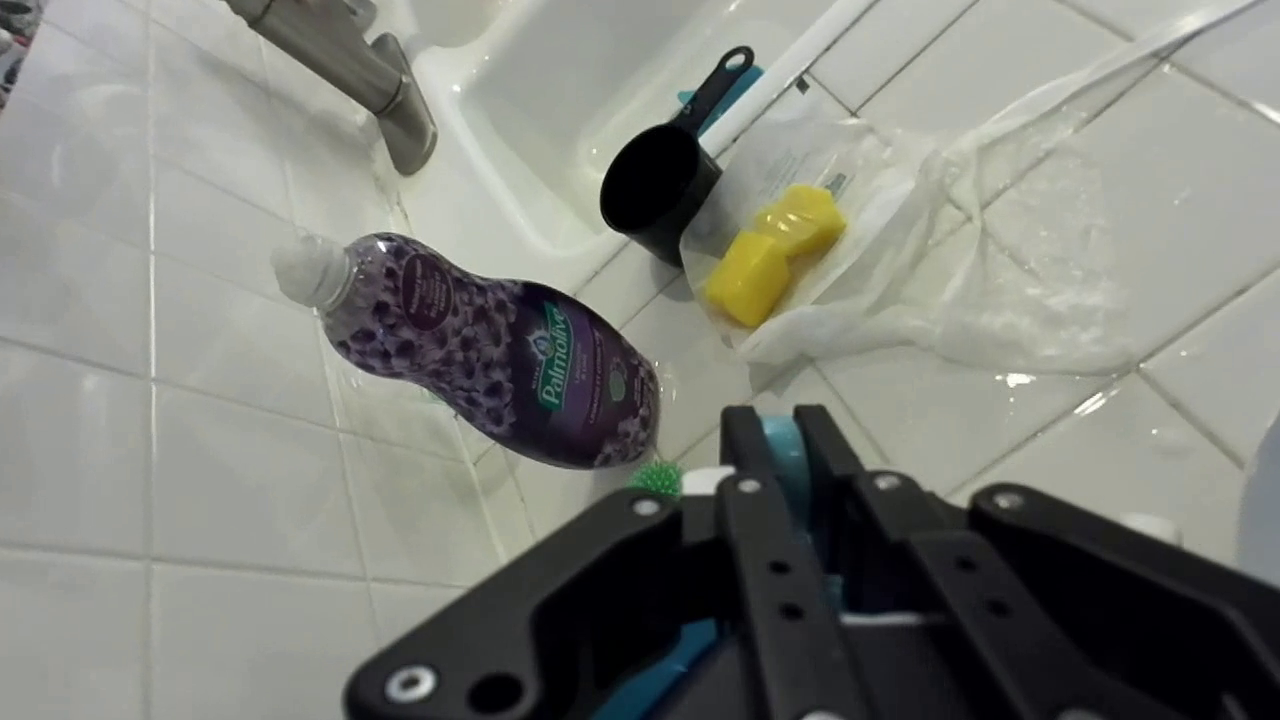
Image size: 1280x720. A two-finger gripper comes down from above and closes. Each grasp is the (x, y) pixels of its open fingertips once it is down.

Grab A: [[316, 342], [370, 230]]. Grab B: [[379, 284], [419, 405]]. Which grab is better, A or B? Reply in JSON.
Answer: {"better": "A", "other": "misses"}

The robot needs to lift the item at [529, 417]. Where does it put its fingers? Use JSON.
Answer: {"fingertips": [[310, 368], [383, 208]]}

